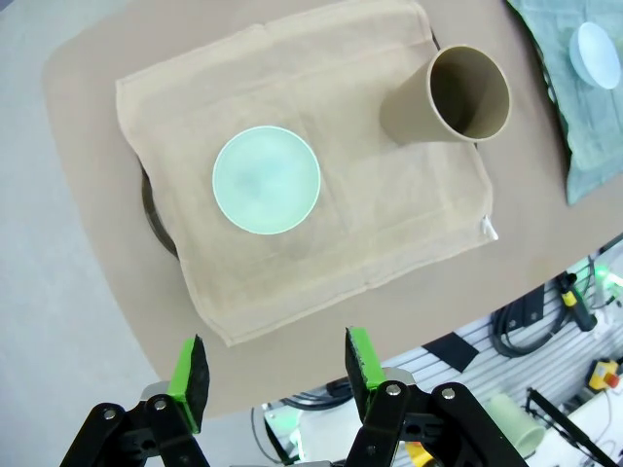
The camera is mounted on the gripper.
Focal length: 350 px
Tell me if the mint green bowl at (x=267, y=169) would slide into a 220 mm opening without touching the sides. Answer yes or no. yes
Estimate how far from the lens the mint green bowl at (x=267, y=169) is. around 39.6 cm
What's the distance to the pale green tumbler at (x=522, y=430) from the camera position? around 54.4 cm
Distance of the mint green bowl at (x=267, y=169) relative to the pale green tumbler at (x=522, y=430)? around 68.6 cm
